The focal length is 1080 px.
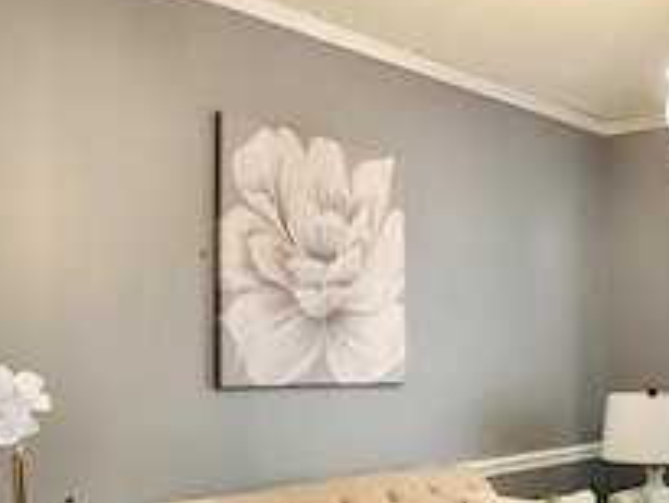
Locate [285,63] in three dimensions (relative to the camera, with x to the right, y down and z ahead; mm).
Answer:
(-137, -594, 3595)

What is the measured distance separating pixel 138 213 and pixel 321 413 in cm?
92

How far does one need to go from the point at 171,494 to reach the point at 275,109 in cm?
124

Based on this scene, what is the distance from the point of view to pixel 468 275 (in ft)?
13.9

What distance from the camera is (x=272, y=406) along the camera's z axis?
3.44 metres

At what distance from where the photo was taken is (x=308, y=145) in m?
3.59

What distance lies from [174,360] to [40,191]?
59cm

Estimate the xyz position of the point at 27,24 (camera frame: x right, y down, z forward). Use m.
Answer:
(-0.75, -0.56, 2.96)

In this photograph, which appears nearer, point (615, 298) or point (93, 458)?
point (93, 458)

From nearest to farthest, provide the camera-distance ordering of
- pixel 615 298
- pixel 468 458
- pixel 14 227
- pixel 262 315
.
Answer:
1. pixel 14 227
2. pixel 262 315
3. pixel 468 458
4. pixel 615 298

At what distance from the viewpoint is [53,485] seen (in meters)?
2.88

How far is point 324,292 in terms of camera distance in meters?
3.60

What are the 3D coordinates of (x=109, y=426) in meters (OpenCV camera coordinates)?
(-0.58, 0.47, 3.01)

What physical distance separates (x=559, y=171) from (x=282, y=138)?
174cm

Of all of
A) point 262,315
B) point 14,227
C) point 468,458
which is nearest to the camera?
point 14,227

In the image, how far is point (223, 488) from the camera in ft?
10.7

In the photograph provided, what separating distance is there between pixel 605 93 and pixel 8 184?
2.62 meters

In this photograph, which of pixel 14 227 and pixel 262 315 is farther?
pixel 262 315

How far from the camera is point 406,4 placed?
3.53 m

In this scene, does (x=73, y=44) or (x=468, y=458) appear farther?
(x=468, y=458)

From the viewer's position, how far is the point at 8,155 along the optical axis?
288 cm

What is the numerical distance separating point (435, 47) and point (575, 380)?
1.72 metres

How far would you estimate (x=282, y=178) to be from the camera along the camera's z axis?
3.50 metres
